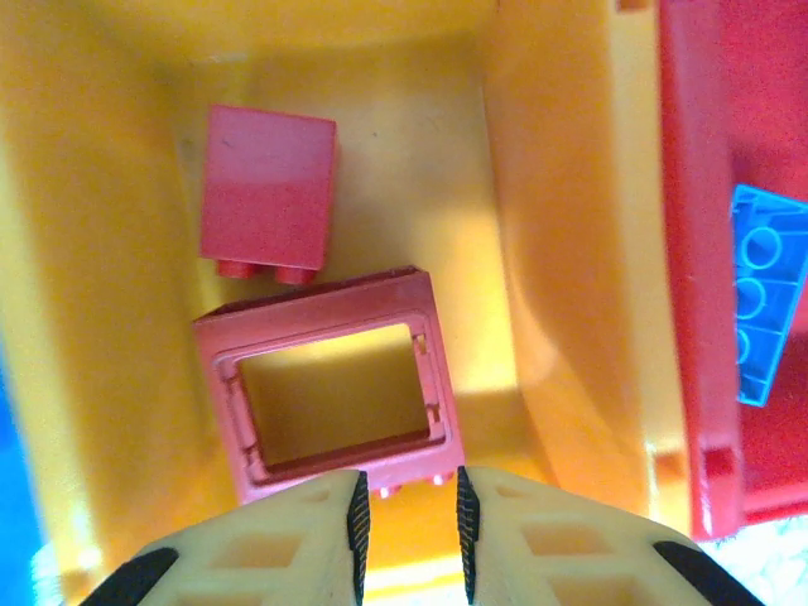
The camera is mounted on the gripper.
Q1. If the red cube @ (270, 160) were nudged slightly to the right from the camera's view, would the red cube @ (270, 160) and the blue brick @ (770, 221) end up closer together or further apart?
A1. closer together

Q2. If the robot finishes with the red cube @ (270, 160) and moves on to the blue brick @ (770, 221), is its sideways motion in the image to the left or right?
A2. right

